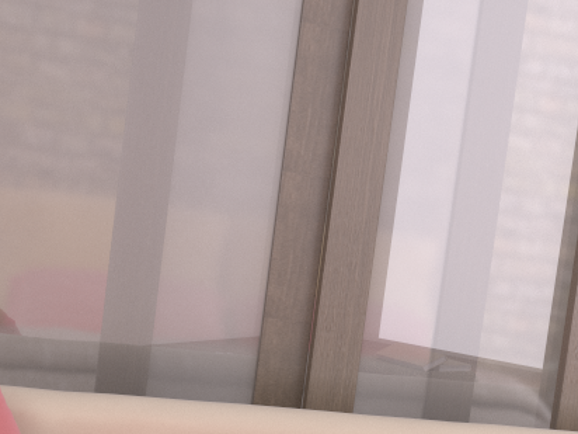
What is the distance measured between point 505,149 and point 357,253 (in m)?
0.39

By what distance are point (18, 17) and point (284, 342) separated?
808mm

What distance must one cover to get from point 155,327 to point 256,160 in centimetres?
39

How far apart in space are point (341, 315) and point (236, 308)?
214mm

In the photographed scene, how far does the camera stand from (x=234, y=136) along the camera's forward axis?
100.0 inches

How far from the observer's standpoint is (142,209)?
2515 mm

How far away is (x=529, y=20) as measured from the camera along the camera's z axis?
102 inches

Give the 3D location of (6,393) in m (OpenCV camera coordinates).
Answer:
(-0.48, 0.30, 2.17)

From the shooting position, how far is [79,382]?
2511 millimetres

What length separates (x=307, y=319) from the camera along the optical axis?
8.44 ft

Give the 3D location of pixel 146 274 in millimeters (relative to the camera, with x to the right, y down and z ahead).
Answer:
(-280, 116, 2523)

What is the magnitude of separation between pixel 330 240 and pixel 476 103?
1.38 feet

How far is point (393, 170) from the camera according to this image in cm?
256

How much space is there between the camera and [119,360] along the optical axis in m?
2.52

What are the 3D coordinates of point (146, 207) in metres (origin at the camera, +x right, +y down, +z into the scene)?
(-0.28, -0.02, 2.52)

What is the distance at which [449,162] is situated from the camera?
2.58m

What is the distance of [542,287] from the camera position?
263cm

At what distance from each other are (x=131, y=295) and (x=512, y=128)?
86 centimetres
